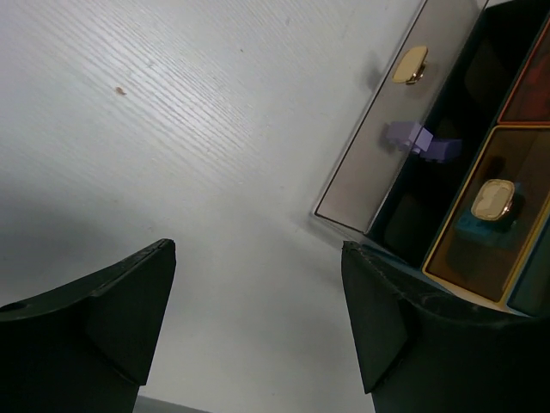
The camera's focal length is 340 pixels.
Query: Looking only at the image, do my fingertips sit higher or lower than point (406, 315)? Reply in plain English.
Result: In the image, the fingertips appear higher than point (406, 315).
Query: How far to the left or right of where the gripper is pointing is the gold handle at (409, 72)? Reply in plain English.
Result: Relative to the jaws, the side-to-side position of the gold handle at (409, 72) is 132mm right.
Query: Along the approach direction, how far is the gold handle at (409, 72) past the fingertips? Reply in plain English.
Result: The forward distance from the fingertips along the approach axis to the gold handle at (409, 72) is 208mm.
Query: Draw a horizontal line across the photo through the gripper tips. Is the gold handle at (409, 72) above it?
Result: Yes.
